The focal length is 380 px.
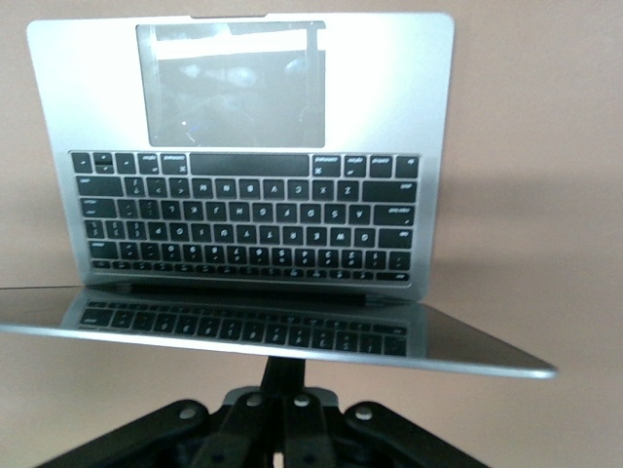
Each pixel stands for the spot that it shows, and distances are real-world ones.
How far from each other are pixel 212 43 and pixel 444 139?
0.592 feet

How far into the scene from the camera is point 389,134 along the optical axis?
0.271 metres

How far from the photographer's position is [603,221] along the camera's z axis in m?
0.285

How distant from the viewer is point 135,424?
0.104 m

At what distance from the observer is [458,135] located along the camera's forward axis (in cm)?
27.5

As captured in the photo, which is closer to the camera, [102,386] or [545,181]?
[545,181]

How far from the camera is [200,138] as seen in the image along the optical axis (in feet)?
0.933

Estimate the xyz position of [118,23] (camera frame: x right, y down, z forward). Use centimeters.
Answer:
(-14.0, -15.2, 26.7)

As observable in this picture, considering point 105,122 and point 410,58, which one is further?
point 105,122

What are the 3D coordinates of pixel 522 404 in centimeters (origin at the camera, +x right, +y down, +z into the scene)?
(19.0, 15.4, 34.0)

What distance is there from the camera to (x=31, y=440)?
40.9 cm

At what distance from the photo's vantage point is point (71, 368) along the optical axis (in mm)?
373

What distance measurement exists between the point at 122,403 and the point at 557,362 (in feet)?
1.365

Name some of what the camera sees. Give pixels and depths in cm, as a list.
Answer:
- screen [252,336]: 17.6 cm

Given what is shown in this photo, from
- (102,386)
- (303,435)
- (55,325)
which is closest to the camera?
(303,435)

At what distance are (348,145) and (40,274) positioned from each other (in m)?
0.299

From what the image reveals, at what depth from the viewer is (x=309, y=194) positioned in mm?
290

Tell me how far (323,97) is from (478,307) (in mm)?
211
